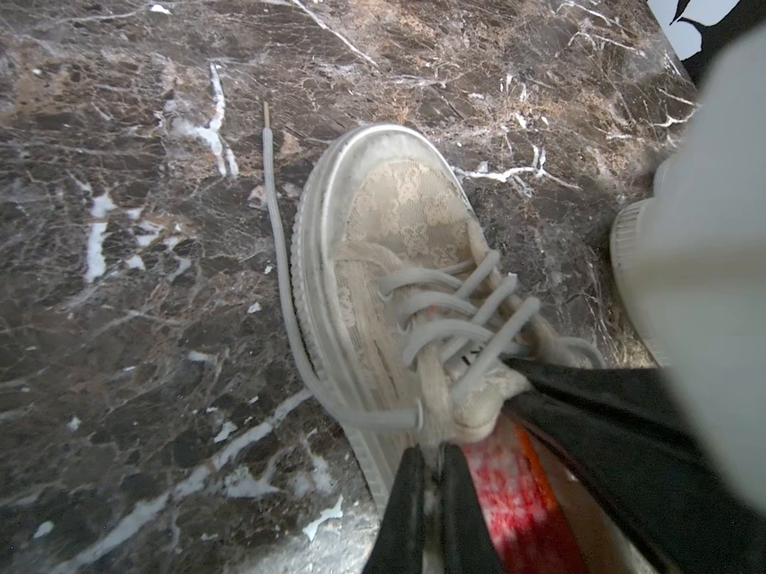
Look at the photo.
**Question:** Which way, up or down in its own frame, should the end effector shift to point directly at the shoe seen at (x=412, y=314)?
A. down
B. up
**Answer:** B. up

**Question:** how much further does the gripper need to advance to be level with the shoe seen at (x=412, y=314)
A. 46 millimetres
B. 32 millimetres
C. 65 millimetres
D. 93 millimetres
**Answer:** B. 32 millimetres

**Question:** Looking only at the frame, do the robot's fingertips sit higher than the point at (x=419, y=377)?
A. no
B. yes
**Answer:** A. no

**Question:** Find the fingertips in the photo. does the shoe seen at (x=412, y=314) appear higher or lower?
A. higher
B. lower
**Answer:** A. higher

